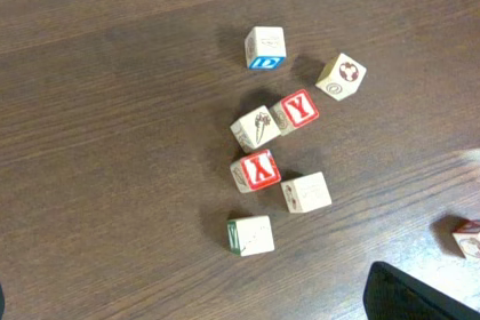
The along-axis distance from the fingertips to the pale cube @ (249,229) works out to 18.7cm.
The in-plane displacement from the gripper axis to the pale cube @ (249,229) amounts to 5.4cm right and 12.6cm down.
